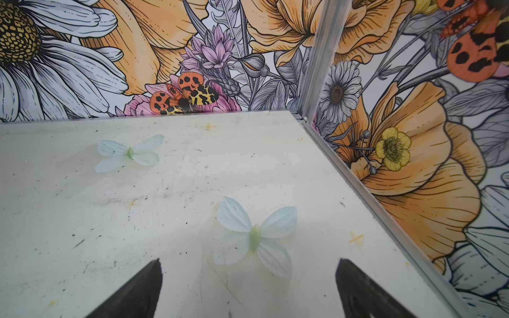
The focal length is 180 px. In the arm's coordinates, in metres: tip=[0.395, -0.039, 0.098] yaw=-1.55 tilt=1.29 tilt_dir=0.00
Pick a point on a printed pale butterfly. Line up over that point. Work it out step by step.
Printed pale butterfly: at (250, 237)
Going straight down, the gripper lands at: (241, 312)
Gap right in the picture ≈ 0.008 m
Gap up in the picture ≈ 0.067 m
Picture right, in the arm's axes = (cos(yaw), sin(yaw)) = (cos(-1.55), sin(-1.55)) = (0.021, -1.000)
Picture up, in the arm's axes = (-sin(yaw), cos(yaw)) = (1.000, 0.021)
Move = gap right × picture right + gap up × picture up = 0.008 × (0.021, -1.000) + 0.067 × (1.000, 0.021) = (0.067, -0.007) m
New position = tip + move = (0.395, -0.039) + (0.067, -0.007) = (0.462, -0.046) m
Distance to move = √(0.067² + (-0.007)²) = 0.067 m
Lined up already (within 0.02 m)? 0.067 ≥ 0.02, so no
